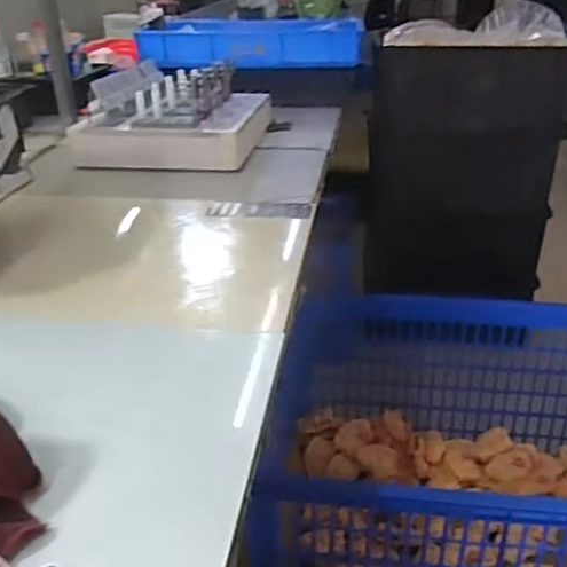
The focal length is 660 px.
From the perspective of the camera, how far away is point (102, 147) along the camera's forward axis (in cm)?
116.7

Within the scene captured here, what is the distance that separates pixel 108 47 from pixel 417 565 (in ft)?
5.496

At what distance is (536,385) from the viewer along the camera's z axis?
4.941 ft

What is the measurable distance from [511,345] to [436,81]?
67.5cm

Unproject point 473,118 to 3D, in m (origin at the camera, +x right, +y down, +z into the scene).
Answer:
(0.488, -0.423, 1.698)

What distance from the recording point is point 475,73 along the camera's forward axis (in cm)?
164.4

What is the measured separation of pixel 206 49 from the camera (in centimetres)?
166.0

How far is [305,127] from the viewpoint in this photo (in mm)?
1501

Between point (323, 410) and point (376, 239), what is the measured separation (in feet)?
2.065

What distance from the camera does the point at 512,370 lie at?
1506 mm

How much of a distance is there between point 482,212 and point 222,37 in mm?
821

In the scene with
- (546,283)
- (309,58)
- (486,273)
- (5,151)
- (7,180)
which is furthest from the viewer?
(546,283)

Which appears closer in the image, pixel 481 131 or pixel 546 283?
pixel 481 131

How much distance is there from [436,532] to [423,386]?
53.6 centimetres

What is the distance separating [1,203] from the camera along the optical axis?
1.044 m

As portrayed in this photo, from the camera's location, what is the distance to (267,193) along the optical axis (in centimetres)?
117.5

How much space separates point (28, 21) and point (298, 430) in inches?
47.66

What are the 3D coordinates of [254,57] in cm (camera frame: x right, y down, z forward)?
(-7.1, -55.9, 165.0)

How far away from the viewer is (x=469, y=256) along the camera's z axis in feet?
6.004

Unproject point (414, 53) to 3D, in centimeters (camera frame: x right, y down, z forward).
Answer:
(32.6, -57.4, 165.4)

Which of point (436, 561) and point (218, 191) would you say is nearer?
point (436, 561)

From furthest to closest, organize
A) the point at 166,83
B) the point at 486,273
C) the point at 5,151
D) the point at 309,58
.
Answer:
1. the point at 486,273
2. the point at 309,58
3. the point at 166,83
4. the point at 5,151

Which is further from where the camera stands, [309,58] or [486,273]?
[486,273]
